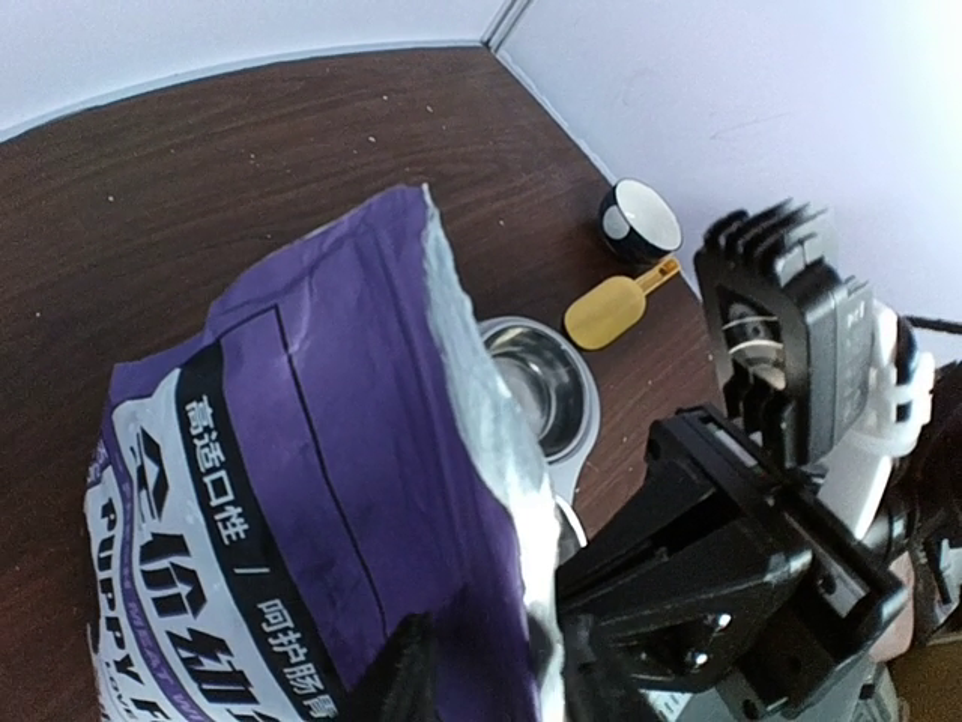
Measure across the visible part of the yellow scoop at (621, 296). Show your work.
Real size ≈ 5.5 cm
Endpoints: (609, 279), (638, 319)
Size in pixels = √((638 - 609)² + (319 - 279)²) = 49 px
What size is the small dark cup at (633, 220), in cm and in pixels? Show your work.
Real size ≈ 10.1 cm
Endpoints: (610, 191), (662, 256)
Size in pixels = √((662 - 610)² + (256 - 191)²) = 83 px
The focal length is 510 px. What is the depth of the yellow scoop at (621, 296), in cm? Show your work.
Distance = focal length · real size / size in pixels = 510 · 5.5 / 49 = 57.2 cm
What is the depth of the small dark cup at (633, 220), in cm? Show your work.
Distance = focal length · real size / size in pixels = 510 · 10.1 / 83 = 62.1 cm
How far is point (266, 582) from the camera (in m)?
0.108
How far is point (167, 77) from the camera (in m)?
0.402
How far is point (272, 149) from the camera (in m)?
0.433
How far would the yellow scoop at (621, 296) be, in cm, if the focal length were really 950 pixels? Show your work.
Distance = focal length · real size / size in pixels = 950 · 5.5 / 49 = 106.6 cm
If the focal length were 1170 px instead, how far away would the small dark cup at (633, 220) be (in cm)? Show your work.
Distance = focal length · real size / size in pixels = 1170 · 10.1 / 83 = 142.4 cm
